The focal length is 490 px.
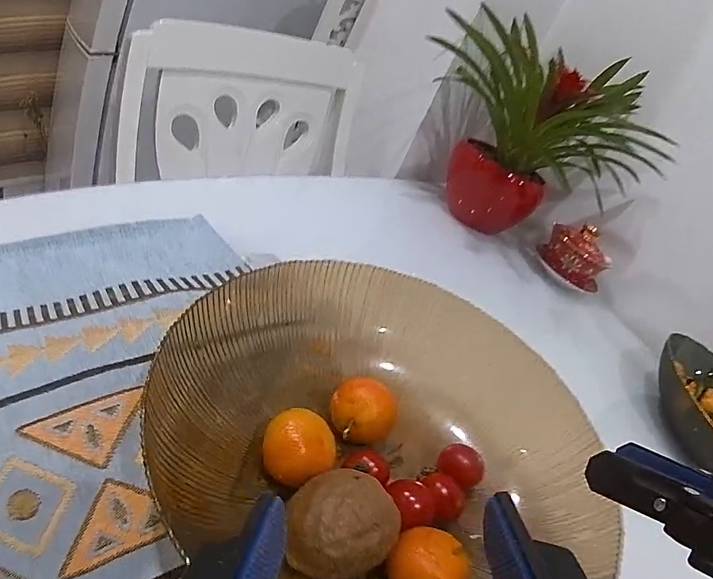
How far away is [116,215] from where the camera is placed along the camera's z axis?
0.429m

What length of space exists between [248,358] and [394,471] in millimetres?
118

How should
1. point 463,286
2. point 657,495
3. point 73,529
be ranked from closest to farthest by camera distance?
point 657,495 → point 73,529 → point 463,286

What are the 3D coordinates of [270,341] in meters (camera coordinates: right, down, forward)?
(-0.055, 0.033, 0.310)

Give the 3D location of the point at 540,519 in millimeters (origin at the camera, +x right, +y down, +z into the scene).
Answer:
(119, 145, 273)

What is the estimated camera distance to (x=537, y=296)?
64.2 centimetres

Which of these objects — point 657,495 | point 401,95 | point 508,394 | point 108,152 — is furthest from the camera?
point 108,152

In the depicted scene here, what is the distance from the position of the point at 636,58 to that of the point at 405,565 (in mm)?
791

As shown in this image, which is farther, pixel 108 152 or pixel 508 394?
pixel 108 152

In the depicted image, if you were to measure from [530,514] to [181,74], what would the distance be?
0.601 m

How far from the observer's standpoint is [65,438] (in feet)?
0.744

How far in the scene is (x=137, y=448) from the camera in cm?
24.1

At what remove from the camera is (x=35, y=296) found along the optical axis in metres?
0.305

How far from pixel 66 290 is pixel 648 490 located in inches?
14.91

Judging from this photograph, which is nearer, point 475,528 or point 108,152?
point 475,528

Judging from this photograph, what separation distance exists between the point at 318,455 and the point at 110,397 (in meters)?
0.129

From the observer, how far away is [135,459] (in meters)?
0.236

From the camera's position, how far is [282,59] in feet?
2.070

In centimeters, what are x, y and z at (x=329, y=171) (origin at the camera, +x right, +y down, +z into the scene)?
(-4.3, -19.1, 77.3)

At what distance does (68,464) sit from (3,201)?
1.059 feet

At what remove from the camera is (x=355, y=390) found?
0.948 feet

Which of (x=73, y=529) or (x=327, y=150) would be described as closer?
(x=73, y=529)

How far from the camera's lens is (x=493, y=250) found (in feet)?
2.304
